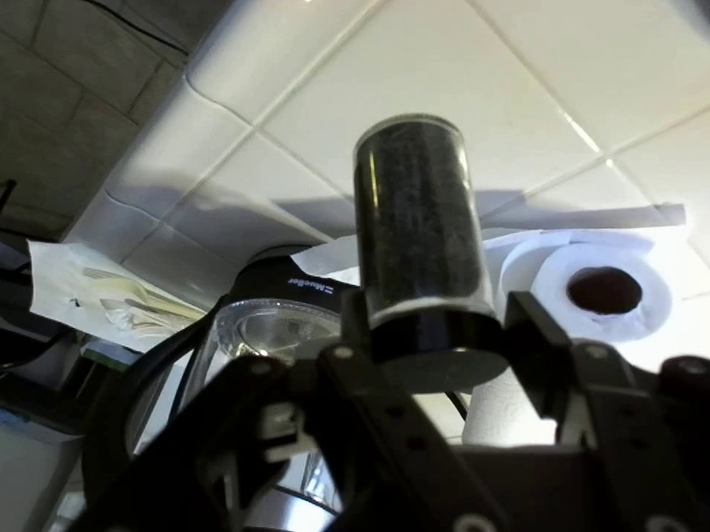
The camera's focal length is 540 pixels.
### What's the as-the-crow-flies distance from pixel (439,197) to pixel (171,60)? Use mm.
1570

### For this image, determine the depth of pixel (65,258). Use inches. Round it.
21

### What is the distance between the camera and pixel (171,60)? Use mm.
1541

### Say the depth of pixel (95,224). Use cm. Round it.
48

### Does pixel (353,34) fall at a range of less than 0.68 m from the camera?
Yes.

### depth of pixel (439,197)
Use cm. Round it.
18

